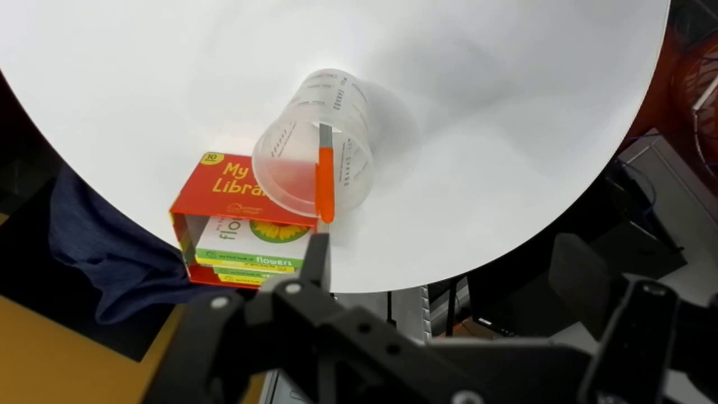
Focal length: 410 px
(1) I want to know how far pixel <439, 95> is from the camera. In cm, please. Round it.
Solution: Maybe 39cm.
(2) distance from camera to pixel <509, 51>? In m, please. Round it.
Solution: Close to 0.36m.
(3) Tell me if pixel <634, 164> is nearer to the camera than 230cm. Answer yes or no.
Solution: yes
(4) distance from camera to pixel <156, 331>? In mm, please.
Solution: Somewhere near 1505mm.
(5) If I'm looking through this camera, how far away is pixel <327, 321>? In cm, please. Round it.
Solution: It's 9cm away.
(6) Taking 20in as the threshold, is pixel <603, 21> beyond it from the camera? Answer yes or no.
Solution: no
